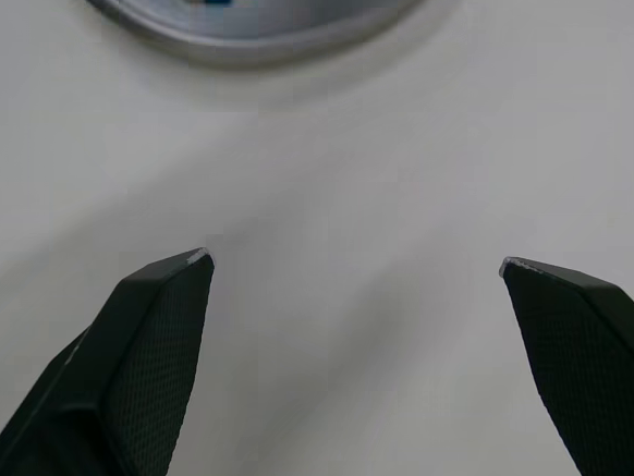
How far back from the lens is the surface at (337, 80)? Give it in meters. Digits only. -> 0.177
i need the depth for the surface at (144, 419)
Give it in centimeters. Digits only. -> 6.4
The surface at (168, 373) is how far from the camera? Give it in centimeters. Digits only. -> 7.3
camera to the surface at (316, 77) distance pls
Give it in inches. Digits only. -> 6.9
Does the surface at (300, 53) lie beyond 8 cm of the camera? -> yes
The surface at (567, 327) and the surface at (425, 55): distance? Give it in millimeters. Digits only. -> 150
